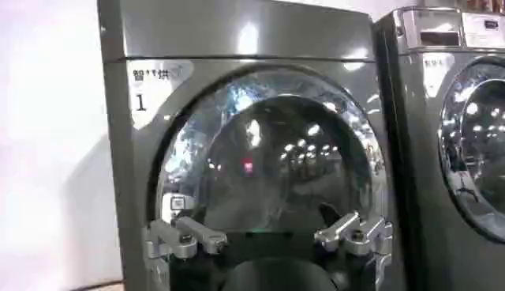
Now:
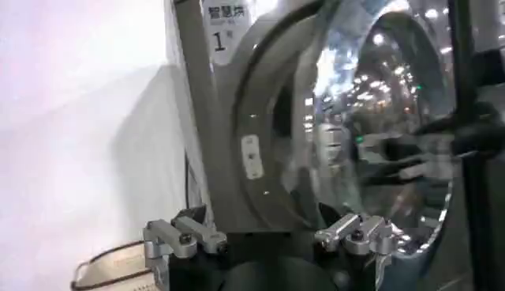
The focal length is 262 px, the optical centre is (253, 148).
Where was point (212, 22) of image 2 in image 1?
[136, 83]
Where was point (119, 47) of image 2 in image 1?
[87, 87]
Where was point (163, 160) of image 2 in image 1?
hidden
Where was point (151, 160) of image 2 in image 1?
[107, 201]
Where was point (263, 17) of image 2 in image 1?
[189, 81]
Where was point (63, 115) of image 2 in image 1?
[17, 150]
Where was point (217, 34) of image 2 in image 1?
[140, 95]
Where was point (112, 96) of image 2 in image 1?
[73, 135]
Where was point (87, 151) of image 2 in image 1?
[39, 189]
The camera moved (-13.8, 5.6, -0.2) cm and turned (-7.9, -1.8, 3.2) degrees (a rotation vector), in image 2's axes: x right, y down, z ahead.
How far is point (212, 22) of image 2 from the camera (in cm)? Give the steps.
Same point in image 1: (136, 83)
Lens distortion: small
Without the rotation = (136, 83) rotated by (7.9, 1.8, -3.2) degrees = (136, 51)
Disparity in x = 136 - 212 = -76 px
Pixels from centre = 136 - 253 = -117 px
Depth = (focal length * move right - pixels from centre * move ahead) / disparity = (262 * (-13.8) - (-117) * (-0.2)) / (-76) = (-3615.6 - 23.4) / (-76) = -3639 / (-76) = 47.9 cm
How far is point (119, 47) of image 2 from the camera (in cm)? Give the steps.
Same point in image 1: (87, 87)
Lens distortion: small
Without the rotation = (87, 87) rotated by (7.9, 1.8, -3.2) degrees = (88, 59)
Disparity in x = 88 - 119 = -31 px
Pixels from centre = 88 - 253 = -165 px
Depth = (focal length * move right - pixels from centre * move ahead) / disparity = (262 * (-13.8) - (-165) * (-0.2)) / (-31) = (-3615.6 - 33) / (-31) = -3648.6 / (-31) = 117.7 cm
